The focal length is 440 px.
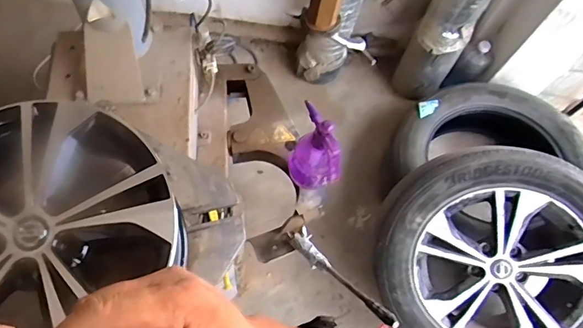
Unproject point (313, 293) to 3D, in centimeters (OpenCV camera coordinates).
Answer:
(6.5, 42.8, 146.4)

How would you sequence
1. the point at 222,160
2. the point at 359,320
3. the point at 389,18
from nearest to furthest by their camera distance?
the point at 222,160 < the point at 359,320 < the point at 389,18

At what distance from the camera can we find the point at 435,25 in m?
1.43

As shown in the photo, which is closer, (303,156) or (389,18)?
(303,156)

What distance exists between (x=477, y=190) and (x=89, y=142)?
95.0 cm

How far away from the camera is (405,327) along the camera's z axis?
121.2cm

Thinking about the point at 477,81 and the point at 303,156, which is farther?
the point at 477,81

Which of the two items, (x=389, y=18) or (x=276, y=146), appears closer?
(x=276, y=146)

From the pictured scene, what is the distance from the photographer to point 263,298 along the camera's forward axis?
4.551 ft

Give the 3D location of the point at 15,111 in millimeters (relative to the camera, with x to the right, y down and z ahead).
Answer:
(-444, -85, 648)

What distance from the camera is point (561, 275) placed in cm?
119.3

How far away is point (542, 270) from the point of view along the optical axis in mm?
1198

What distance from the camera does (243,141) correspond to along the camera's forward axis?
1.25m

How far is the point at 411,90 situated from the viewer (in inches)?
65.46

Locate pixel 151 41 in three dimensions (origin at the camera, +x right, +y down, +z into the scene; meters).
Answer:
(-0.394, -0.342, 1.187)

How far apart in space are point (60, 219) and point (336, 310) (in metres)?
1.03

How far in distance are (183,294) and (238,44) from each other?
168.2 centimetres

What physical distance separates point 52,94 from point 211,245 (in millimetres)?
678

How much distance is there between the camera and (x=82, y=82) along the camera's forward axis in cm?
111.3

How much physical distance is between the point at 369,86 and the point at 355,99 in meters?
0.10

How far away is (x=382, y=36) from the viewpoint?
171.7 cm

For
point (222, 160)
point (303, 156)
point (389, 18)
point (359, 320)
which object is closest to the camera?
point (303, 156)

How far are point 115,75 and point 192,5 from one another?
73.8 cm
